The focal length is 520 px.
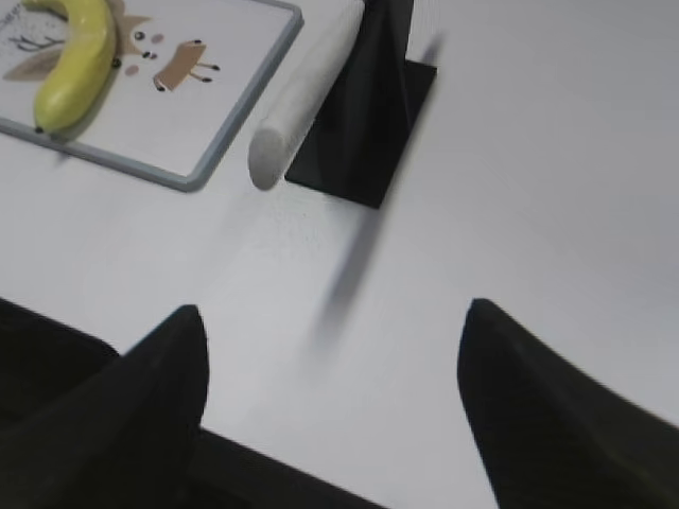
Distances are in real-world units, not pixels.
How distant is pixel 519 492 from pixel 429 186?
1.049 feet

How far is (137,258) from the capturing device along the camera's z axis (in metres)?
0.37

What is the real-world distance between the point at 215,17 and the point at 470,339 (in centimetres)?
45.4

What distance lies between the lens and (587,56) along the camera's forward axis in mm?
460

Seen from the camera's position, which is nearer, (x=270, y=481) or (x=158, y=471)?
(x=158, y=471)

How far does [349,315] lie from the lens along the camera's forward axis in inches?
13.73

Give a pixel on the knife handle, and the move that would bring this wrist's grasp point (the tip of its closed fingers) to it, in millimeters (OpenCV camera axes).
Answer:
(302, 101), offset (-17, -89, 127)

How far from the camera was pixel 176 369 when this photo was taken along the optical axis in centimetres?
9.9

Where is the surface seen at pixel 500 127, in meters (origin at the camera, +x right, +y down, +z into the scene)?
(0.129, -0.087, 0.424)

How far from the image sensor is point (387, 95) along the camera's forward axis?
39.0 centimetres

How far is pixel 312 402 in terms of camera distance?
322 millimetres

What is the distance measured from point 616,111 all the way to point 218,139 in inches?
12.80

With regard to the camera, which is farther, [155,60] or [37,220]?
[155,60]

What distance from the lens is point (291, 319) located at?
1.139 ft

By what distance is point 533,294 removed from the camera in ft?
1.17

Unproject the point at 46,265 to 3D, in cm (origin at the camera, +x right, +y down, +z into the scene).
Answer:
(-20.5, 2.1, 36.5)

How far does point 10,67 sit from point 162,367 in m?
0.47

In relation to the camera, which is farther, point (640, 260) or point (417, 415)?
point (640, 260)
